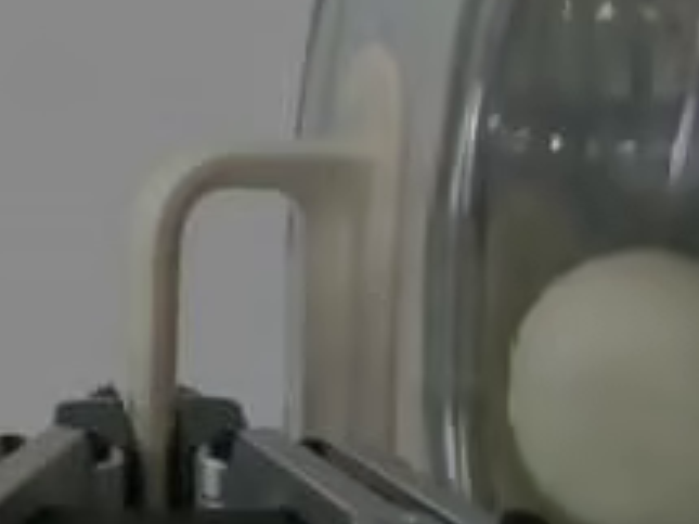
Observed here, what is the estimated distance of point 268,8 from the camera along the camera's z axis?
527 millimetres

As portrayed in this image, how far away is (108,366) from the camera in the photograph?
1.702 ft

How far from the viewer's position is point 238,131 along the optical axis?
529 mm

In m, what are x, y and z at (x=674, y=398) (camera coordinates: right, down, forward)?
(0.075, 0.032, 0.286)

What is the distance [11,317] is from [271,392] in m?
0.133

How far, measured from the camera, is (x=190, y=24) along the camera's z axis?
51.9 cm

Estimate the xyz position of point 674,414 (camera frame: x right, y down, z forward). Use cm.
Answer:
(7.5, 3.5, 28.6)

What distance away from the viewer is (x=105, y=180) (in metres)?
0.514

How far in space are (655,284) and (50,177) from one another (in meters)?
0.306

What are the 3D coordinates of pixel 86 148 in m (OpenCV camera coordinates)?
(-0.129, -0.055, 0.511)

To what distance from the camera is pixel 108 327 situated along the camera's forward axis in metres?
0.519

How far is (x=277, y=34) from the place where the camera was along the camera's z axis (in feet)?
1.735

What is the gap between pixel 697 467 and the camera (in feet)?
0.931

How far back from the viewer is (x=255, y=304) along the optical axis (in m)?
0.538

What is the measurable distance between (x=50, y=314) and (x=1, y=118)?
0.324 feet
